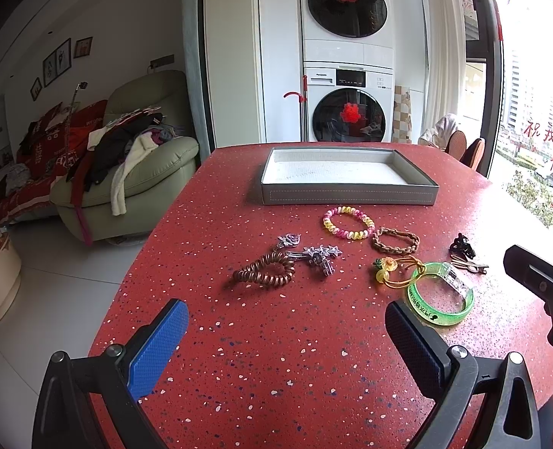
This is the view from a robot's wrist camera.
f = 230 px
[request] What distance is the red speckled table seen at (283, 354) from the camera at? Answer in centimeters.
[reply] Its depth is about 16.1 centimetres.
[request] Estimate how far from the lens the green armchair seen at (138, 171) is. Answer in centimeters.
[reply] That's 95.6 centimetres.
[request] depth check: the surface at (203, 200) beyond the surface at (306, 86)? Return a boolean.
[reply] False
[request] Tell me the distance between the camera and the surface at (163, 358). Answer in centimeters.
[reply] That's 7.9 centimetres.
